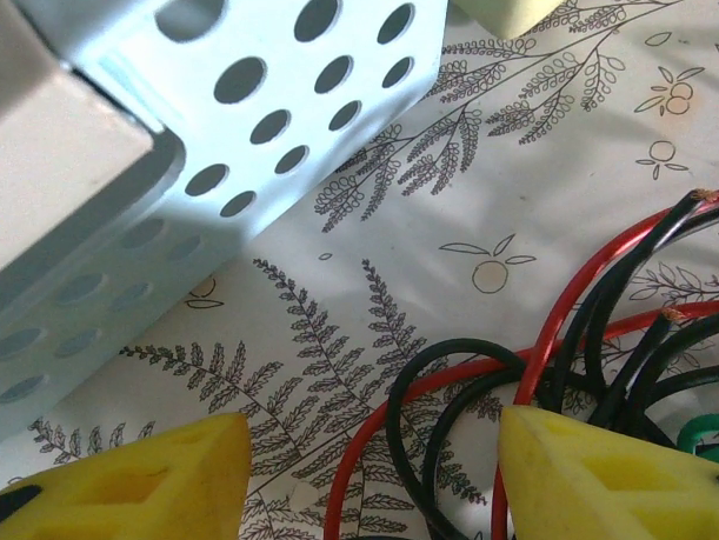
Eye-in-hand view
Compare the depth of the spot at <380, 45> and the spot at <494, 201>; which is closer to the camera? The spot at <380, 45>.
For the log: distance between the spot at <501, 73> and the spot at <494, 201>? 3.5 cm.
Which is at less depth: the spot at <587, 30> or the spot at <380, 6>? The spot at <380, 6>.
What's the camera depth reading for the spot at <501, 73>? 11.9 cm.
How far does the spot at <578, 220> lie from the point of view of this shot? 10.9 cm.
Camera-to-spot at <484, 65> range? 12.0 cm.
